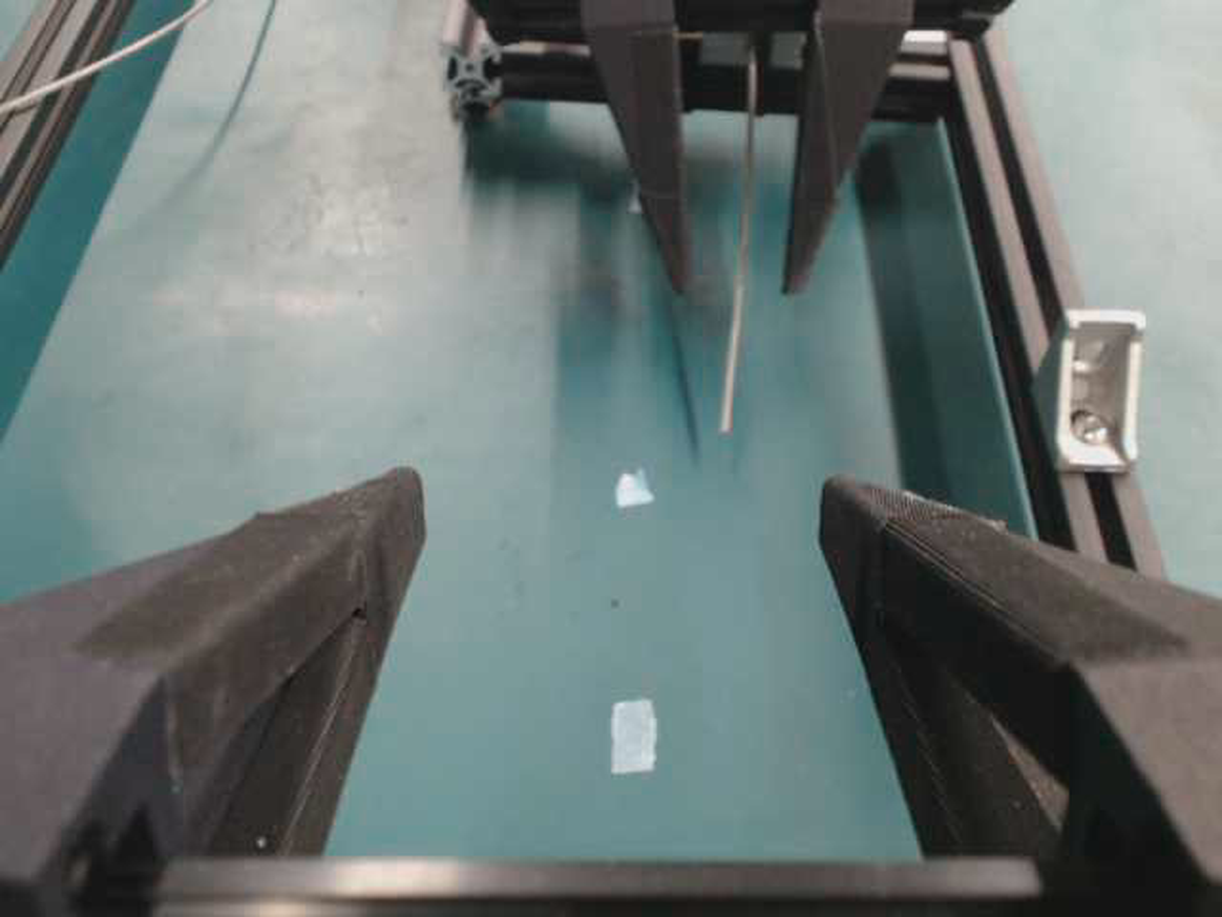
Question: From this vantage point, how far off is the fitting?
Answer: The distance from the camera to the fitting is 0.300 metres.

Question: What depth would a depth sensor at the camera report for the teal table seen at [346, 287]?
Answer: Relative to the camera, the teal table sits at a depth of 0.377 metres.

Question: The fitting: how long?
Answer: The maximum extent of the fitting is roughly 0.039 metres.

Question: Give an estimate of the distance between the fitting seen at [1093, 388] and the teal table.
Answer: The direct distance between the fitting and the teal table works out to 0.217 metres.

